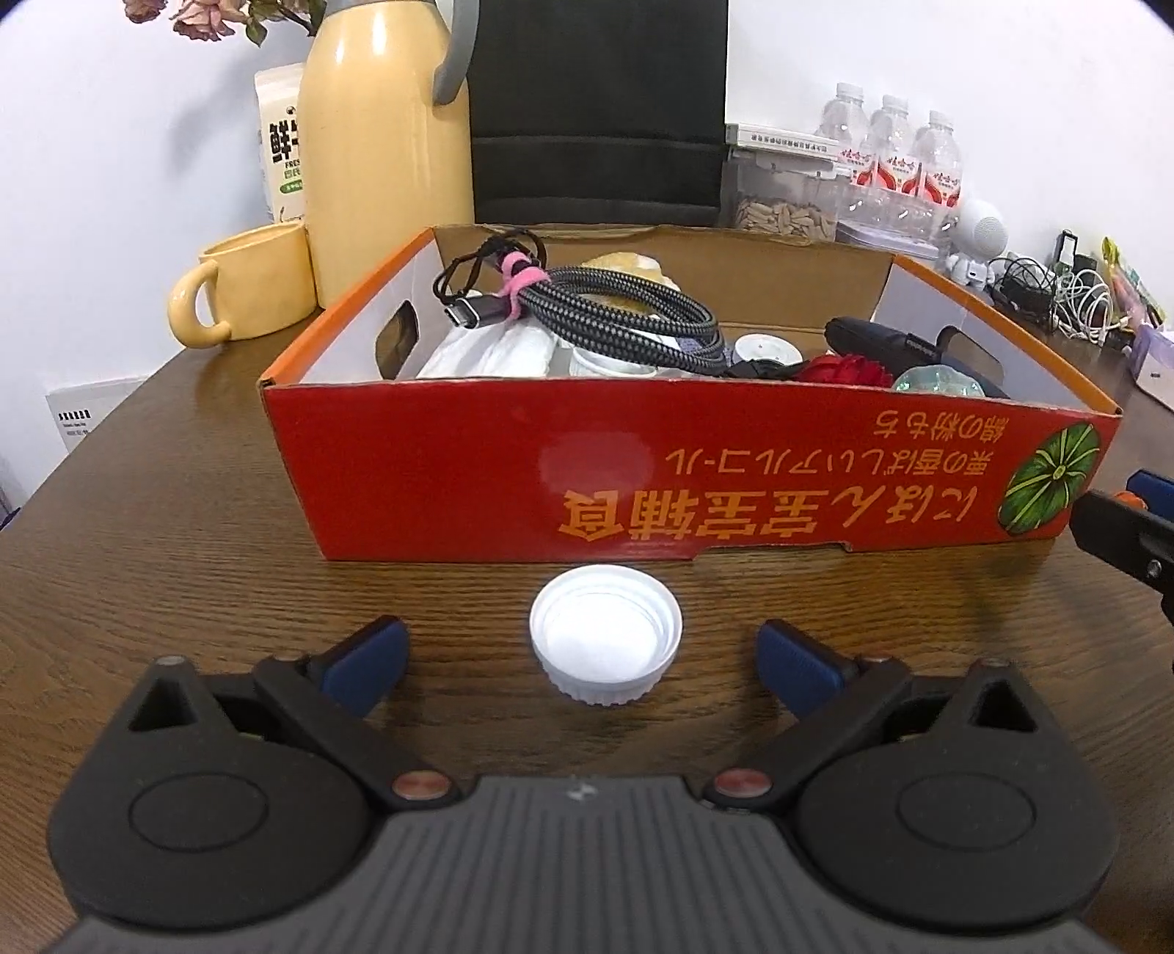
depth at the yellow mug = 34.1 cm.
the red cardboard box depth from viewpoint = 15.4 cm.
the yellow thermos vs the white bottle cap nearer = The white bottle cap.
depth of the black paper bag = 41.3 cm.
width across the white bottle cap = 4.0 cm.
